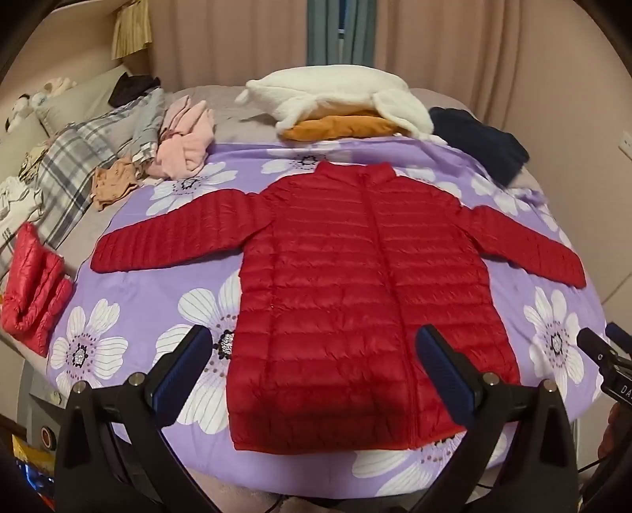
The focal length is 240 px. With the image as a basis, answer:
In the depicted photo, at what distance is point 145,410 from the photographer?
0.05 m

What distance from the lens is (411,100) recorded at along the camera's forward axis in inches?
18.40

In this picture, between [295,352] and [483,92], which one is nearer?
[295,352]

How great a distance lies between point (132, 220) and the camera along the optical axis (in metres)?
0.43

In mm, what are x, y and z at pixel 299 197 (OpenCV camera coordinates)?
(-29, -103, 395)

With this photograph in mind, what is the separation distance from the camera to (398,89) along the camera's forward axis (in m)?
0.47

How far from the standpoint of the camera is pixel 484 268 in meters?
0.29

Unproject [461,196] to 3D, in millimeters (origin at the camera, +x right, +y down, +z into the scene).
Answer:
(308, -136, 446)

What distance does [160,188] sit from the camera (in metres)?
0.51

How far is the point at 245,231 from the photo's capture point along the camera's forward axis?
346mm

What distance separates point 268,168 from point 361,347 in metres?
0.45

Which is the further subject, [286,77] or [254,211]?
[286,77]

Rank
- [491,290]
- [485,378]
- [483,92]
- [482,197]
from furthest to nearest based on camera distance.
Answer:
[483,92] → [482,197] → [491,290] → [485,378]

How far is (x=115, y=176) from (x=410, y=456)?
82.9cm

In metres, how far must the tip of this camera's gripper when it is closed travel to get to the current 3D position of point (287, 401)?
0.11

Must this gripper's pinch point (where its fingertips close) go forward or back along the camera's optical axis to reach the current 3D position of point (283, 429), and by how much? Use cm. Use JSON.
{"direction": "forward", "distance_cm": 4.5}

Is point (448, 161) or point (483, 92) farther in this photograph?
point (483, 92)

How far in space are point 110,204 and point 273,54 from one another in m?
1.15

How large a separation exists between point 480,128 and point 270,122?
55.1 centimetres

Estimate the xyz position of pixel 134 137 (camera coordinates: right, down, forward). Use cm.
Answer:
(-55.1, -36.9, 51.3)

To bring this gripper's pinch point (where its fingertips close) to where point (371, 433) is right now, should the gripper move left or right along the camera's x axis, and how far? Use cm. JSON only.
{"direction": "right", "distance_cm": 4.8}

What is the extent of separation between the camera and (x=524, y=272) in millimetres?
306

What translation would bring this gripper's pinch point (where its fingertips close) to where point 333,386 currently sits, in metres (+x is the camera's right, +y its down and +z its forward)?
(0.015, 0.080, 0.070)

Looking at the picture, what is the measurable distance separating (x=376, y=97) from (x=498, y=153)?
1.082 ft

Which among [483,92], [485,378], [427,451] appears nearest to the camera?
[485,378]

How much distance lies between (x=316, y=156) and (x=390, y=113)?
201mm

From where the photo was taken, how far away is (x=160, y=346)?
0.25 meters
